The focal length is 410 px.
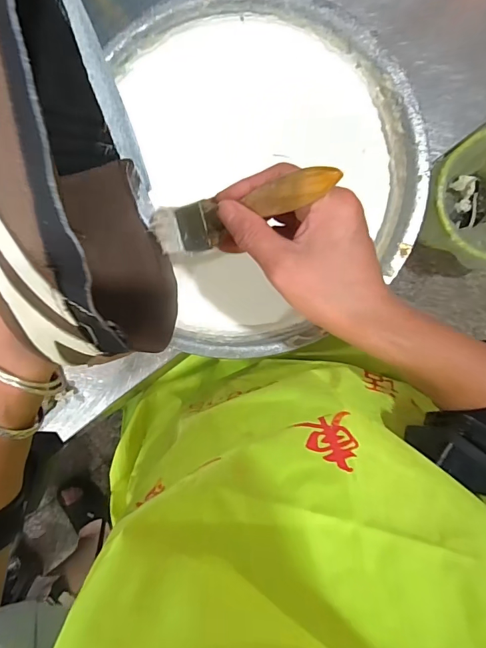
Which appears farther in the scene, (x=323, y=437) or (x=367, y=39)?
(x=367, y=39)

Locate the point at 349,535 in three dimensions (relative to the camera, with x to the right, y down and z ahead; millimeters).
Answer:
(41, 85, 185)

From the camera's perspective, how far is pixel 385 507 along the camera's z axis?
0.197 m

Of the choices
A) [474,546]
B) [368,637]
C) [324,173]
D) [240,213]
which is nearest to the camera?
[368,637]

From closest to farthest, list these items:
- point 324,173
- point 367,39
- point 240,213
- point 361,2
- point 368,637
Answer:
point 368,637, point 324,173, point 240,213, point 367,39, point 361,2

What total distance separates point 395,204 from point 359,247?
0.598 feet

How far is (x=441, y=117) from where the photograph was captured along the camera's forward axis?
0.442 metres

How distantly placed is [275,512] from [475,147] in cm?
92.1

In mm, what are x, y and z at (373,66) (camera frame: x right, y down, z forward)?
(112, -230, 365)

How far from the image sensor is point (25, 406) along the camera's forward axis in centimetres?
27.2

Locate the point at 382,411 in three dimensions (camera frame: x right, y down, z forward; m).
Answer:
(0.101, 0.062, 0.334)

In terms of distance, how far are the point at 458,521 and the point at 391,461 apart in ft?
0.112

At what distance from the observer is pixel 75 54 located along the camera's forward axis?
23.4cm

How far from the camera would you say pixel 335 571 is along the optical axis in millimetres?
175

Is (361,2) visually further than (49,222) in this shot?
Yes

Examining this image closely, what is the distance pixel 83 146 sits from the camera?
0.268 metres

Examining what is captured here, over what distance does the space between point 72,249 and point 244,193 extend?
12.9cm

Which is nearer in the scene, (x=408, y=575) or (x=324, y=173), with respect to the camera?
(x=408, y=575)

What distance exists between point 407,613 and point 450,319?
1123 millimetres

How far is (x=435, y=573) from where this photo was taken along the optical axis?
176 millimetres

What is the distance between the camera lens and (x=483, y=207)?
1.080m

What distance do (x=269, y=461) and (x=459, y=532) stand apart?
0.082 m

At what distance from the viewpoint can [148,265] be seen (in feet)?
1.062
